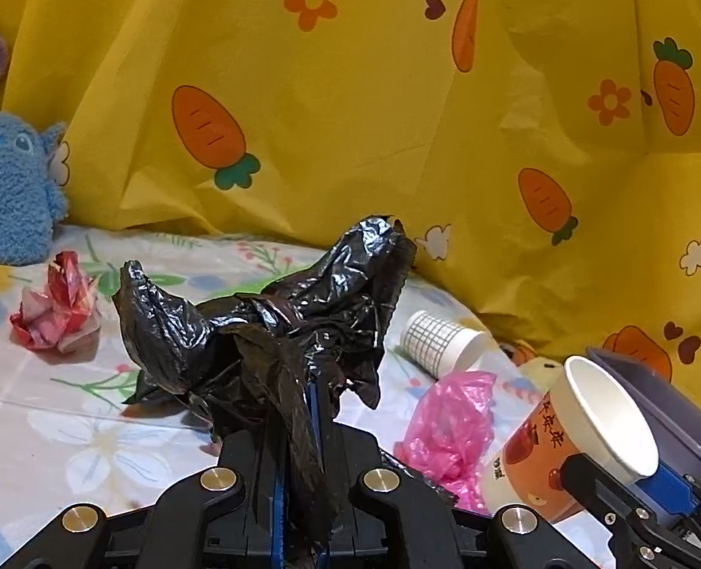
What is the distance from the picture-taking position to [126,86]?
39.6 centimetres

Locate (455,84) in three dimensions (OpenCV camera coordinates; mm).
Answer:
(134, -246, 499)

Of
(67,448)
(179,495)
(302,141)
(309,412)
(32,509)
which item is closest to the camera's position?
(179,495)

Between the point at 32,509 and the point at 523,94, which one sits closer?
the point at 32,509

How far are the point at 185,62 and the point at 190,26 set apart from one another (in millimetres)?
48

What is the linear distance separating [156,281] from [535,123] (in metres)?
0.617

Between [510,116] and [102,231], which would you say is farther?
[510,116]

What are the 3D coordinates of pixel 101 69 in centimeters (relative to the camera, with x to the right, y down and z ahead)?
(-26.7, -24.0, 39.0)

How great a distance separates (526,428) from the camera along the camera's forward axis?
0.201 metres

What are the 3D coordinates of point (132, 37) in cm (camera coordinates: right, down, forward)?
(-22.2, -26.4, 37.3)

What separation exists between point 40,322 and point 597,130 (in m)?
0.819

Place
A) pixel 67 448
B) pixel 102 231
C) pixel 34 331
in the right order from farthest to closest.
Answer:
pixel 102 231
pixel 34 331
pixel 67 448

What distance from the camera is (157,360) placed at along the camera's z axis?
0.428 ft

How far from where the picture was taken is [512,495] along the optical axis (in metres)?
0.196

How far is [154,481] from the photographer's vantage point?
9.11 inches

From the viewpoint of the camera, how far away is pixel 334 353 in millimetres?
162

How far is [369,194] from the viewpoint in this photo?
575mm

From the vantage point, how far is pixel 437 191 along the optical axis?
576 mm

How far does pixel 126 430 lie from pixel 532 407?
41.7cm

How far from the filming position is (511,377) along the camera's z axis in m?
0.518

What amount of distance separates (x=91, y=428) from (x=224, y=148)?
0.430 meters

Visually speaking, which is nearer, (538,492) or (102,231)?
(538,492)

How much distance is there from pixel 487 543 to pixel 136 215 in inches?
20.58
